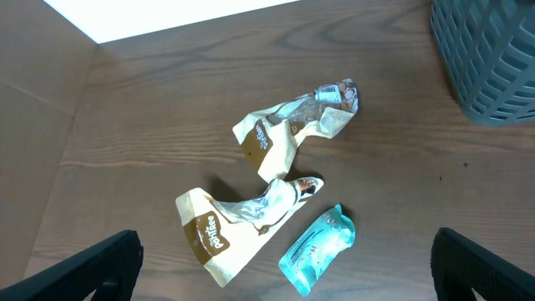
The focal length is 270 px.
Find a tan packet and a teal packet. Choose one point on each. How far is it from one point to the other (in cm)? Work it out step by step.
Tan packet: pixel (272, 130), depth ≈ 42.0 cm
Teal packet: pixel (328, 237), depth ≈ 35.2 cm
Gap across the image ≈ 16.1 cm
Depth gap = 42.0 - 35.2 = 6.8 cm
Straight-line distance = sqrt(gap across the image^2 + depth gap^2) = sqrt(16.1^2 + 6.8^2) = 17.5 cm
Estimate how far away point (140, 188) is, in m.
0.530
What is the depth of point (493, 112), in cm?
32.5
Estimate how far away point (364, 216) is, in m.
0.394
